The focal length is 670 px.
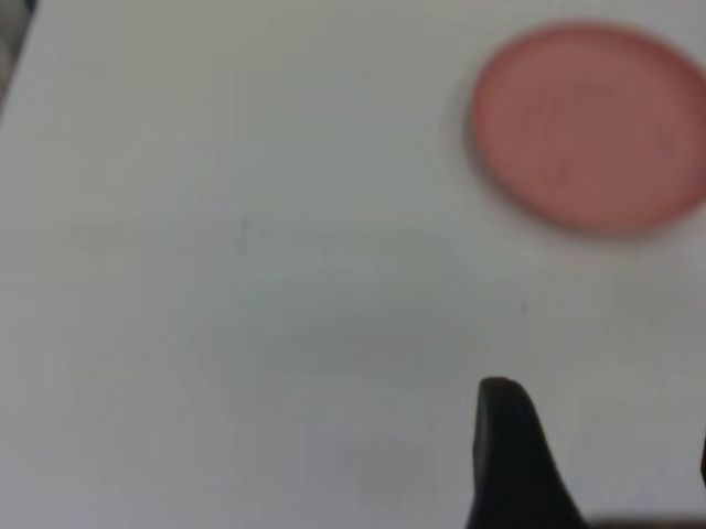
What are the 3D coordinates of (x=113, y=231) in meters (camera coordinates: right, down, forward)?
(-0.180, -0.030, 0.496)

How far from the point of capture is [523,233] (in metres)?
0.497

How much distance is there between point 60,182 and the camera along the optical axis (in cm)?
51.6

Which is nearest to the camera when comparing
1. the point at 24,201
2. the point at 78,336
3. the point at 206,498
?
the point at 206,498

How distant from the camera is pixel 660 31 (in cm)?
59.2

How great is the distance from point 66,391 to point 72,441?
3.3 cm

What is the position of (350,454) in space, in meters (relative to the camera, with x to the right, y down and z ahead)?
(-0.006, 0.114, 0.421)

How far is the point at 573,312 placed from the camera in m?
0.467

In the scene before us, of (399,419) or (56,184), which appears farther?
(56,184)

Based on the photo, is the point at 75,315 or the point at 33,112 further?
the point at 33,112

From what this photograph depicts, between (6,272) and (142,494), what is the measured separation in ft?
0.631

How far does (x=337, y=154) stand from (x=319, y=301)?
0.127m

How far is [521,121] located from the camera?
0.543 m

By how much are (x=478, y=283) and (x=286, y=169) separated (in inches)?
6.75

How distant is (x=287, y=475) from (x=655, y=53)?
0.456 meters

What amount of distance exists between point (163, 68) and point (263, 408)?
0.309 m

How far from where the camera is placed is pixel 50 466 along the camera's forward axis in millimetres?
418

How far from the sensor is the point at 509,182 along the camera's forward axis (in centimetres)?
51.1

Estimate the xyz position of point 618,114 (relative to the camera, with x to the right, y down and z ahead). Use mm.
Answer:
(206, -127, 546)

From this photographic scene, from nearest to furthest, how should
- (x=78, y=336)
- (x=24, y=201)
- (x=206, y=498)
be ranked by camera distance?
(x=206, y=498) < (x=78, y=336) < (x=24, y=201)

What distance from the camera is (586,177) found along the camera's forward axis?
0.518 metres

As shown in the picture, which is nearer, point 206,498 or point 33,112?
point 206,498

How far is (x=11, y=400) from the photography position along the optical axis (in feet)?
1.435
